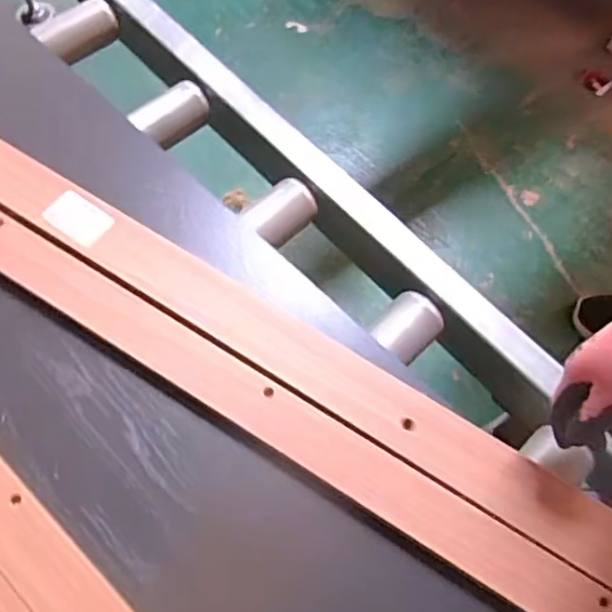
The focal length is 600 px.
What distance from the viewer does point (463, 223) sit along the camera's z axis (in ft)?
3.45

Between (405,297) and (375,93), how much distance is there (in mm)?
684

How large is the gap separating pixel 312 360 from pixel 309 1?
101.4 centimetres

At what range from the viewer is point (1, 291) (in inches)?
22.41

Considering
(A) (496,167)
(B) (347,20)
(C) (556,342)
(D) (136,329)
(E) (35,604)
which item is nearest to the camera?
(E) (35,604)

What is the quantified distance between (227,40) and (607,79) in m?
0.79

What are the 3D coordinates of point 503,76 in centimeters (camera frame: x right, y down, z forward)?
(41.4, -48.3, 124.5)

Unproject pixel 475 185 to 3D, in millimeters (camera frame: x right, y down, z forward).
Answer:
(311, -222, 1096)

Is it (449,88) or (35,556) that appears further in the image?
(449,88)

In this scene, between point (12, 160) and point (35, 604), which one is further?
point (12, 160)

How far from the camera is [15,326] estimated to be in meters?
0.56

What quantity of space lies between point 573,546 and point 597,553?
2.1 centimetres

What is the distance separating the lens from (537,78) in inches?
49.22

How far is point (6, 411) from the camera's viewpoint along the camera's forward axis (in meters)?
0.53

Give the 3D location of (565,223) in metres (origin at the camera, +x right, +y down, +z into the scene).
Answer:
(0.467, -0.150, 1.087)

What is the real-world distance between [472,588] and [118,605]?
0.28m

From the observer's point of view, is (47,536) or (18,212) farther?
(18,212)

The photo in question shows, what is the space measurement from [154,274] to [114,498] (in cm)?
20.4

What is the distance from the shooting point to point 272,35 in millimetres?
1216

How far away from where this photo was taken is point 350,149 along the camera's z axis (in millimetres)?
1111

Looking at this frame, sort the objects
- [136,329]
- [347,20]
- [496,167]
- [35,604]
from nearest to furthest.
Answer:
[35,604] → [136,329] → [496,167] → [347,20]

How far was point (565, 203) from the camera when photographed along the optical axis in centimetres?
110.5

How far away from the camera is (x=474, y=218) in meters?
1.06
